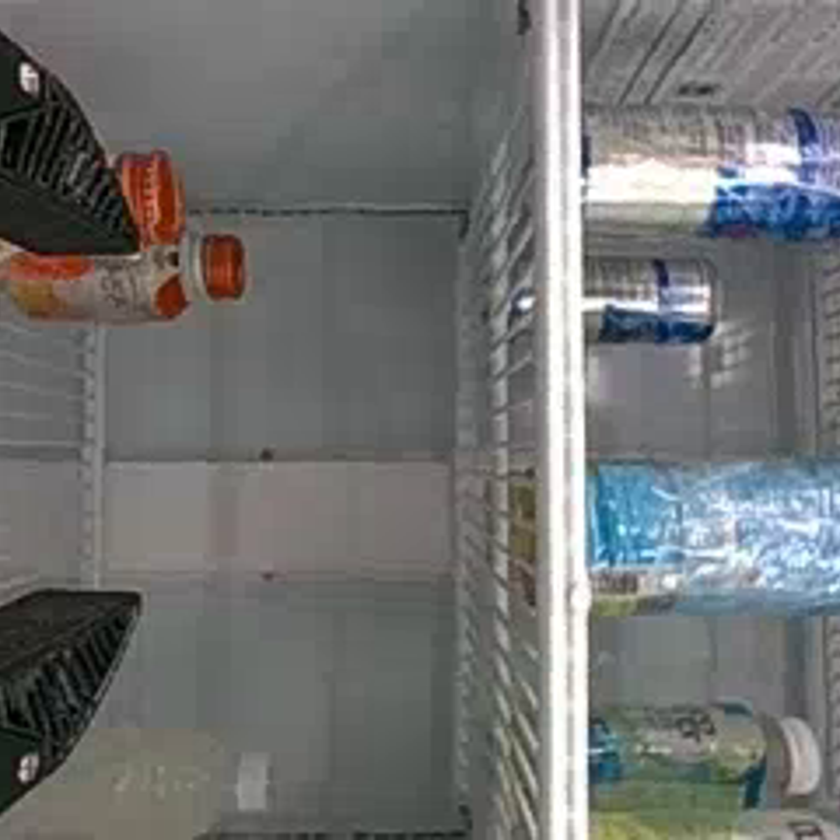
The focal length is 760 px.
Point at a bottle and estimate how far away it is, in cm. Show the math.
Pixel: (782, 537)
Edges: (810, 463), (812, 610)
Span in pixels = sqrt((812 - 810)^2 + (610 - 463)^2) = 147 px
True span: about 5.8 cm
Distance from the camera = focal length * true span / span in pixels = 760 * 5.8 / 147 = 30.0 cm
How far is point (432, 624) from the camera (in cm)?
58.4
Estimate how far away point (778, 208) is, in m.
0.291
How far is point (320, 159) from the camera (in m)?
0.479
